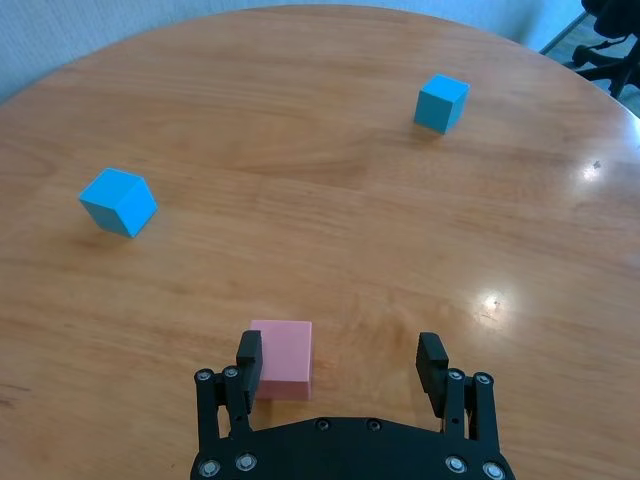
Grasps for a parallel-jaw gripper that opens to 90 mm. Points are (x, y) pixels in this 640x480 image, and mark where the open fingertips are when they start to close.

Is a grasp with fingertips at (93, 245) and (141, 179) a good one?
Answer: Yes

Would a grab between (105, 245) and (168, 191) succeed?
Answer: Yes

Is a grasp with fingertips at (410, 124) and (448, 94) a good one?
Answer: Yes

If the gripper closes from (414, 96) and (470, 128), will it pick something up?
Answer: Yes

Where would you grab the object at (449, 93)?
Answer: [[412, 101], [468, 123]]

